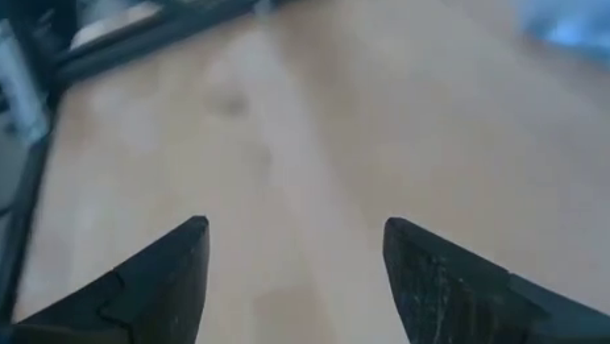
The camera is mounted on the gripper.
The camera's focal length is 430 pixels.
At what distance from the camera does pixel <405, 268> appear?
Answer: About 97 millimeters.
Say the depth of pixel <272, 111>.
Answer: About 411 millimeters.
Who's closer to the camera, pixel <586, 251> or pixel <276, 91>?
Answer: Pixel <586, 251>.
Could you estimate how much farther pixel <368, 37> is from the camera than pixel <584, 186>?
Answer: About 174 millimeters.
